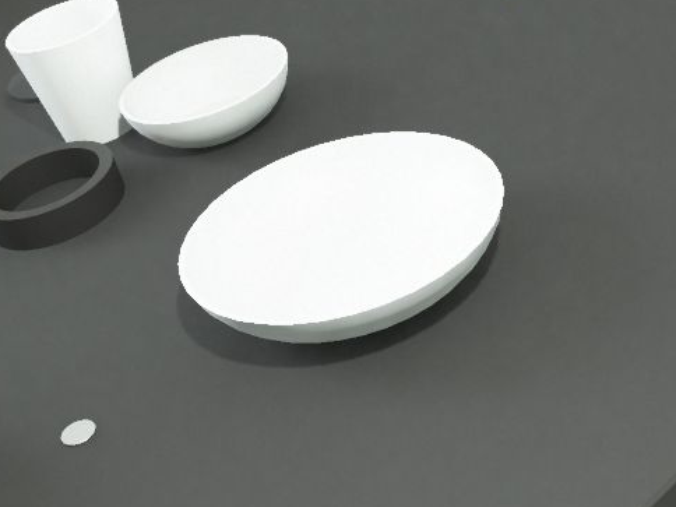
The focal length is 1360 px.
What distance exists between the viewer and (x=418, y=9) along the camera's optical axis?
1005 mm

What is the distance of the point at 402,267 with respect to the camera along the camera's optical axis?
0.723m

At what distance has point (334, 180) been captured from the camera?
2.557 feet

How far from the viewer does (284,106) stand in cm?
93.0

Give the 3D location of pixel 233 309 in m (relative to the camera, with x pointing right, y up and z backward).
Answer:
(-0.054, -0.029, -0.709)

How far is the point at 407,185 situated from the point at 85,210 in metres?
0.217

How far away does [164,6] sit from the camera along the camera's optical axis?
45.44 inches

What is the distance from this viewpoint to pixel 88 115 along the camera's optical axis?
37.10 inches

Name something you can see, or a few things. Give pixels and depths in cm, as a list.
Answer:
- cup (77, 66): 91.7 cm

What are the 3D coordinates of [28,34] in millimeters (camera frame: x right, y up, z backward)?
(-222, 158, -964)

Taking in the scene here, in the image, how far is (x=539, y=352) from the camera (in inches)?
25.29

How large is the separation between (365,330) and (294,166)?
160 millimetres

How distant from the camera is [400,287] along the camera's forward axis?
0.709 m
